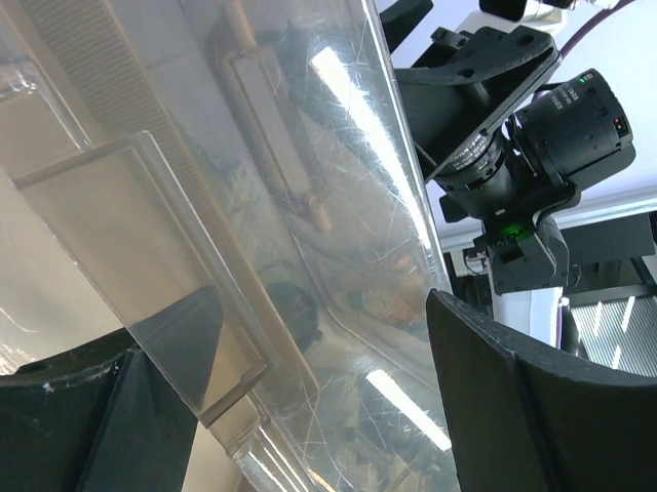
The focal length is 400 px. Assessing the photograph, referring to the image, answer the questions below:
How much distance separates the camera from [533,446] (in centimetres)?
7.2

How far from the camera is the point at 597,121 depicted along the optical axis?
24.9cm

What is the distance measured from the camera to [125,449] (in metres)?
0.08

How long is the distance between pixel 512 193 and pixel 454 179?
2.18 inches

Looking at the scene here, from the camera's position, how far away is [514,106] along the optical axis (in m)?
0.20

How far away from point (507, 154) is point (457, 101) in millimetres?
101

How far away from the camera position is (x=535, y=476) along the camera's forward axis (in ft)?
0.24

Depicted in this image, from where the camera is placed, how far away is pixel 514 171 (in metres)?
0.28

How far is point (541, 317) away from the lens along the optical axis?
362 mm

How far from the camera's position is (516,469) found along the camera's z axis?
0.258 feet

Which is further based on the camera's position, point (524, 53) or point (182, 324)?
point (524, 53)

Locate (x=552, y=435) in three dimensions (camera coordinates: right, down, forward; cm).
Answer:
(3.7, 3.1, 6.6)

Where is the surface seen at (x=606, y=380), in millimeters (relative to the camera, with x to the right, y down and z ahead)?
(43, 20, 61)

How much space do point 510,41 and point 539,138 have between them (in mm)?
93

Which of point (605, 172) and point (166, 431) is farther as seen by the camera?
point (605, 172)

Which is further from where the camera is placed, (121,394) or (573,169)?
(573,169)

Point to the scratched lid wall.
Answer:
(308, 205)

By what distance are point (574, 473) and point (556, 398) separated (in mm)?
12
